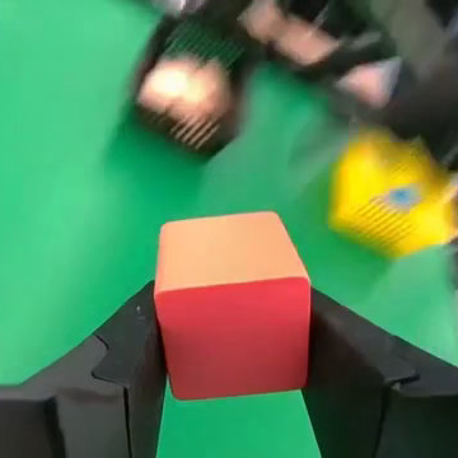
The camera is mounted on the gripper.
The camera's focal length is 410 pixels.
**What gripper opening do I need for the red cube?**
3.1 cm

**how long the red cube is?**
4.4 cm

